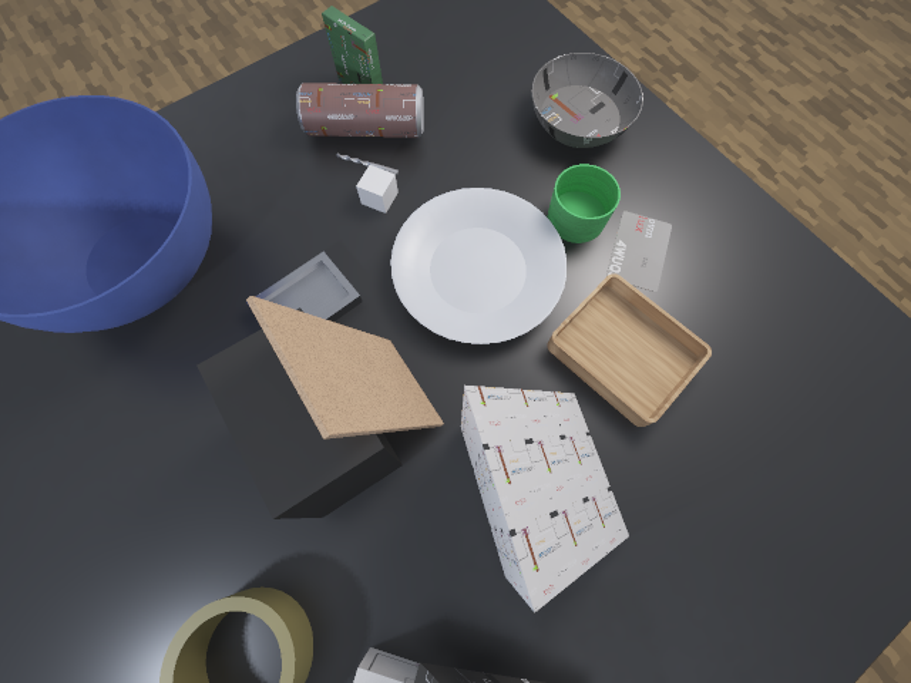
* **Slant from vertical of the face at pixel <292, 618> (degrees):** 0
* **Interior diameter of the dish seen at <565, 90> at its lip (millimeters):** 121
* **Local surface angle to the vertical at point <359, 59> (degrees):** 0
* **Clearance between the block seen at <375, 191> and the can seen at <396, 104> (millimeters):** 50
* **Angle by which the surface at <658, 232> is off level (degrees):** 0
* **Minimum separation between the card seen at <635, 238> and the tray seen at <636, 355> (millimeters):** 8
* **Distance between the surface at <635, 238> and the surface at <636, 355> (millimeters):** 133
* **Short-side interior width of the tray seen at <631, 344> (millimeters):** 92
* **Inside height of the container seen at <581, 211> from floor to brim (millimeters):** 40
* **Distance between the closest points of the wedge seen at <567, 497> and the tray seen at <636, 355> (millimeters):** 16
